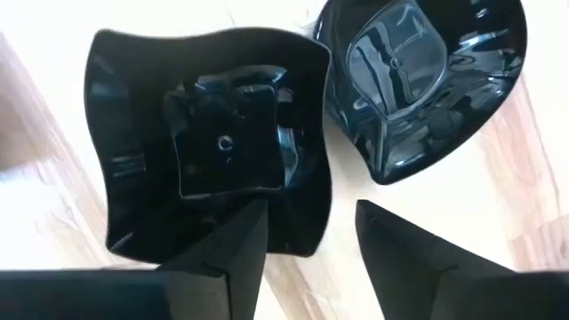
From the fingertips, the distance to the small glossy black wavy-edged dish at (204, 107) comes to 2.3 in.
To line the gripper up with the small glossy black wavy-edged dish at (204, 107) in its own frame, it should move 1.7 in left and 1.4 in up.
